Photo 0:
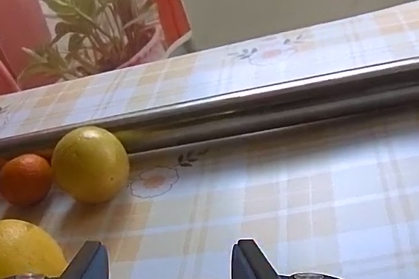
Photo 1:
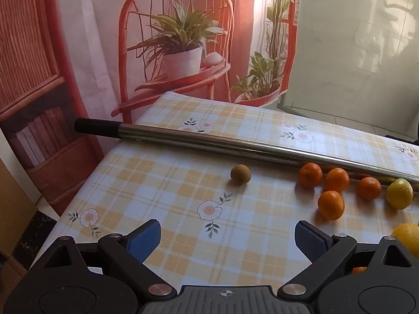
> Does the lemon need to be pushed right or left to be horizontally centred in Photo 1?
left
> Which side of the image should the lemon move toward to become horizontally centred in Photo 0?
right
